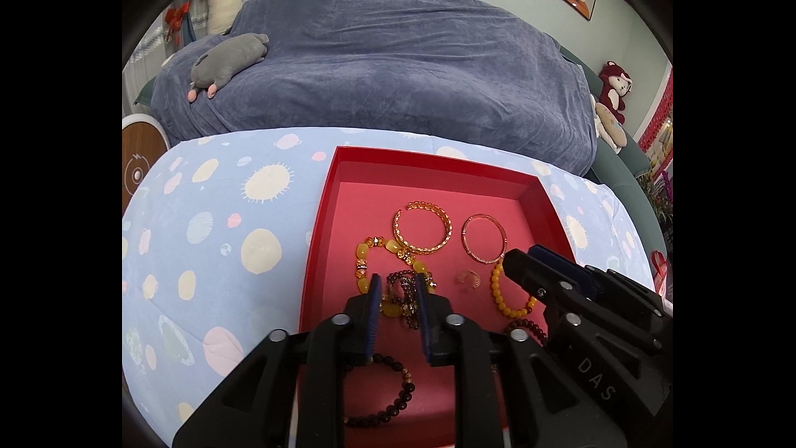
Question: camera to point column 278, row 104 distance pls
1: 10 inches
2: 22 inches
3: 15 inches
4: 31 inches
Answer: 2: 22 inches

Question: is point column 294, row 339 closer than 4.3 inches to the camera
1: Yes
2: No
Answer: 1: Yes

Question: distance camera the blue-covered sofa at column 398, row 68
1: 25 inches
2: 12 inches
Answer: 1: 25 inches

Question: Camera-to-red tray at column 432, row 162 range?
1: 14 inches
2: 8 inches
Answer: 2: 8 inches

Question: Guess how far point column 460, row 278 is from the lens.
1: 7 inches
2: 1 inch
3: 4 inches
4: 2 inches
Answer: 1: 7 inches

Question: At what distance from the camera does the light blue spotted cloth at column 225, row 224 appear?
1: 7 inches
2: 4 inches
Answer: 1: 7 inches

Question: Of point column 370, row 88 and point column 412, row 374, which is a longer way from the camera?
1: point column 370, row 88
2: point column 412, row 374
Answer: 1: point column 370, row 88

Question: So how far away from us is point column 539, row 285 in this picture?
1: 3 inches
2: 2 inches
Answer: 1: 3 inches

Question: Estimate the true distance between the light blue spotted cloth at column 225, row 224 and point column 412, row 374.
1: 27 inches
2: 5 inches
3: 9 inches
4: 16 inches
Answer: 3: 9 inches

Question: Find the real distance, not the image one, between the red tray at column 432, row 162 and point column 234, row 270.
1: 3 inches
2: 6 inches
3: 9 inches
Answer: 3: 9 inches

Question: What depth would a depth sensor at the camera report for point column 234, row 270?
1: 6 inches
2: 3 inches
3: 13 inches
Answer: 1: 6 inches

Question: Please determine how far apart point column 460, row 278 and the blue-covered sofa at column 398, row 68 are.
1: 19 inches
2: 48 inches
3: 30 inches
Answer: 3: 30 inches

